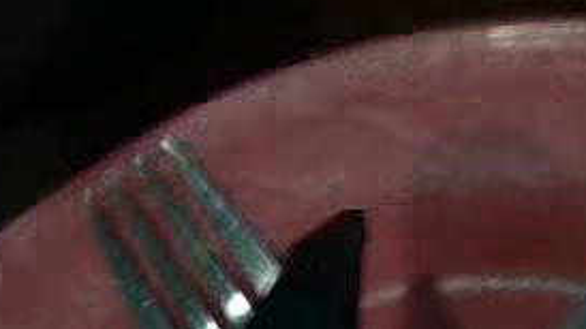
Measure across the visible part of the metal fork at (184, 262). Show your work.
Actual span ≈ 1.9 cm
Opposite edges: (128, 304), (244, 220)
Span in pixels = √((244 - 128)² + (304 - 220)²) = 143 px
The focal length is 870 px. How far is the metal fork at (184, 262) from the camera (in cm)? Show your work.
Distance from the camera = focal length · actual span / span in pixels = 870 · 1.9 / 143 = 11.6 cm
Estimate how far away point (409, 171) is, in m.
0.123
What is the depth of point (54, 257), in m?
0.128
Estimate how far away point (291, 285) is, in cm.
9.2
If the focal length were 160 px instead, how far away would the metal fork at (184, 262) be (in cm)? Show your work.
Distance from the camera = focal length · actual span / span in pixels = 160 · 1.9 / 143 = 2.1 cm
